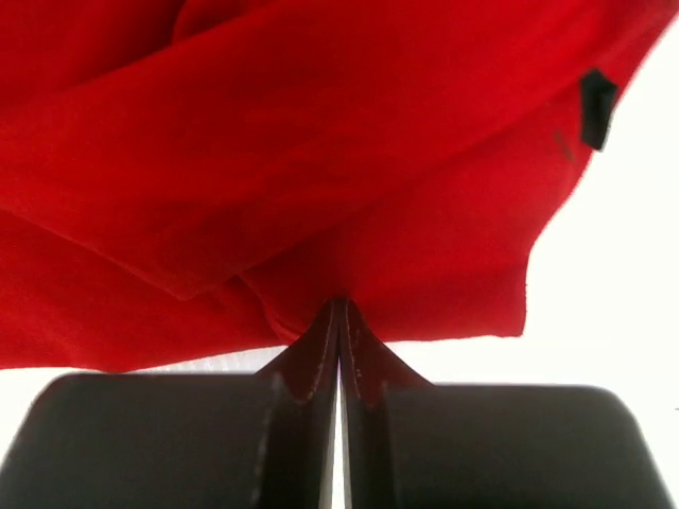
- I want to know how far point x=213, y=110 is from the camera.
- 11.2 cm
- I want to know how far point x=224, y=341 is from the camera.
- 16.0 cm
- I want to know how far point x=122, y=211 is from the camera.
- 12.1 cm
